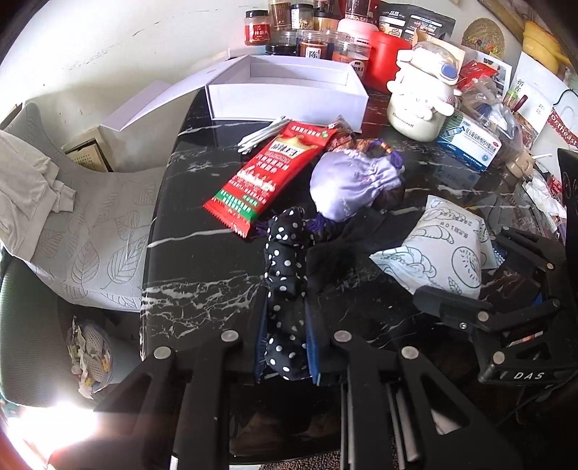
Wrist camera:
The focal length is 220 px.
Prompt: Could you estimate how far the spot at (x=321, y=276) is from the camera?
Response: About 6.7 in.

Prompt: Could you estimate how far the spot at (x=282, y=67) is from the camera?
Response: About 15.6 in.

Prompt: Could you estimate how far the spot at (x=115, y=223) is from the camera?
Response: About 20.6 in.

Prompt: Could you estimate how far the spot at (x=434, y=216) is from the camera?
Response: About 5.0 in.

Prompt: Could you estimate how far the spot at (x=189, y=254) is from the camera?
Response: About 6.9 in.

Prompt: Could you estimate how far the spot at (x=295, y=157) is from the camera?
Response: About 7.7 in.

